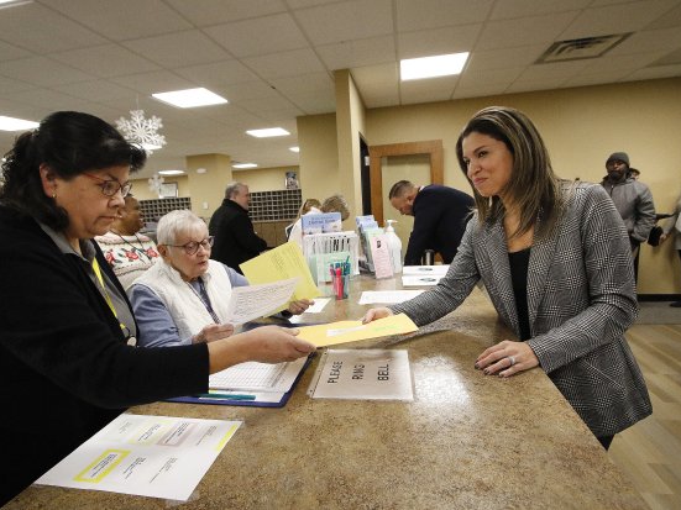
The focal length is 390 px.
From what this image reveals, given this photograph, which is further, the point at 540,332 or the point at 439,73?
the point at 439,73

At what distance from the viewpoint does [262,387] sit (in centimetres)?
87

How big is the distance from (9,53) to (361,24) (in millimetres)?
2784

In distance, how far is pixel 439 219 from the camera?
2943mm

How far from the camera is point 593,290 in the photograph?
1.06m

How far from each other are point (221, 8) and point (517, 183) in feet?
7.96

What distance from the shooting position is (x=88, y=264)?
3.00 ft

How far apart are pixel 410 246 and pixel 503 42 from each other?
2218 mm

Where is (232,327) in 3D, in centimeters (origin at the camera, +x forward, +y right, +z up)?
(108, -30, -20)

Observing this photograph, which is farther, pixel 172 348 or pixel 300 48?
pixel 300 48

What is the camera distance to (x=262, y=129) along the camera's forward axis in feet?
21.9

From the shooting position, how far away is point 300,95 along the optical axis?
4905 mm

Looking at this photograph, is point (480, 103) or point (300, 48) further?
point (480, 103)

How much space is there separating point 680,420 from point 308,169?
5.13 m

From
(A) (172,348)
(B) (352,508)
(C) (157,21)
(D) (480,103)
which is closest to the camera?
(B) (352,508)

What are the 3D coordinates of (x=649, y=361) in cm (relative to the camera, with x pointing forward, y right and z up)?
(324, 246, -85)

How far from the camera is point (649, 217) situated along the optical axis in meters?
4.66

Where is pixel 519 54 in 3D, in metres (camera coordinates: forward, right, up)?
(3.97, 1.77, 1.99)

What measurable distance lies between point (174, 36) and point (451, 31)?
2.23 m

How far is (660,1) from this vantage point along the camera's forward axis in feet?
10.1

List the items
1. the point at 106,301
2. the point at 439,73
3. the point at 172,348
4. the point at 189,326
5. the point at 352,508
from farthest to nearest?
the point at 439,73 > the point at 189,326 > the point at 106,301 > the point at 172,348 > the point at 352,508

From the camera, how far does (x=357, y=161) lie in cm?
456

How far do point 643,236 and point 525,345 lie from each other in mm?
4802
